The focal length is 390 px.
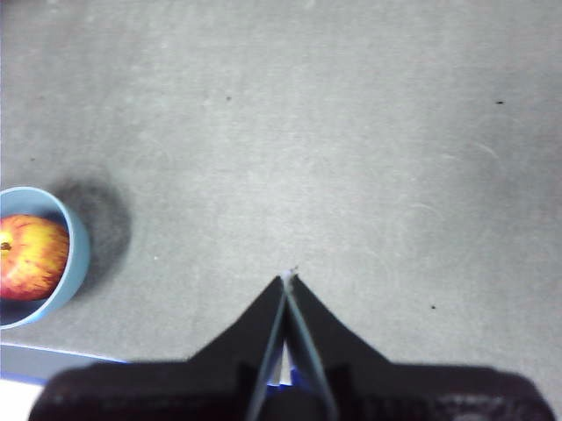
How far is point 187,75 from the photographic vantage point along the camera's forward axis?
0.408 meters

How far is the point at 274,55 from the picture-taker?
39.6cm

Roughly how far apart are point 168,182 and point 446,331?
27.8 cm

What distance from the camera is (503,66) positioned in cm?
35.1

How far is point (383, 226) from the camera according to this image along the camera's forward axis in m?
0.337

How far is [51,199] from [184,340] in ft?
0.552

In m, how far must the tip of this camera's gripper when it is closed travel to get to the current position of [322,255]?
0.210

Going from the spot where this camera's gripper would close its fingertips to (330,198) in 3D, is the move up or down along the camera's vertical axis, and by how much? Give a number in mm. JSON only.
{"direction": "up", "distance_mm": 35}

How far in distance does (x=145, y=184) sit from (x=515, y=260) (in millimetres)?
333

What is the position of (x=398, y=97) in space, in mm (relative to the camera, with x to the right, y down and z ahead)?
(100, -102, 361)

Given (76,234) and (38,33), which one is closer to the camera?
(76,234)

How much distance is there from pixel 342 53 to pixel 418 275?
219 millimetres

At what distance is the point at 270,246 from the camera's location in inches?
13.81

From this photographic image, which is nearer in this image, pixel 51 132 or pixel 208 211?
pixel 208 211

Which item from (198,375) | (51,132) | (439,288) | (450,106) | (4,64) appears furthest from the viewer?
(4,64)

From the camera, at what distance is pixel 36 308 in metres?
0.353

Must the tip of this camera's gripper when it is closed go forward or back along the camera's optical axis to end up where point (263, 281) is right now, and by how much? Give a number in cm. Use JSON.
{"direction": "forward", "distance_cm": 21.0}

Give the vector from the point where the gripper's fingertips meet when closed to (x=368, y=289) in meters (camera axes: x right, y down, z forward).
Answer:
(0.067, 0.041, 0.194)

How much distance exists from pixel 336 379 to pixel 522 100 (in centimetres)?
35.7

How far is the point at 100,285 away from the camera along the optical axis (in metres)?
0.371

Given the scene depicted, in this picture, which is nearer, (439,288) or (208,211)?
(439,288)

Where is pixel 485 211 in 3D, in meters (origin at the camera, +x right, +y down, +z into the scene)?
(0.161, 0.002, 0.325)

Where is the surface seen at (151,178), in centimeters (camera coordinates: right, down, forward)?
(-13.3, -3.0, 38.8)

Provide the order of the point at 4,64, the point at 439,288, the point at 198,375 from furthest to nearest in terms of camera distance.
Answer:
the point at 4,64 > the point at 439,288 > the point at 198,375

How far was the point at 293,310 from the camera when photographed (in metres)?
0.104

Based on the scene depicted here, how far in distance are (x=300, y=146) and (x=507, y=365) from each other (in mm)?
242

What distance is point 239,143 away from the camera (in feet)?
1.246
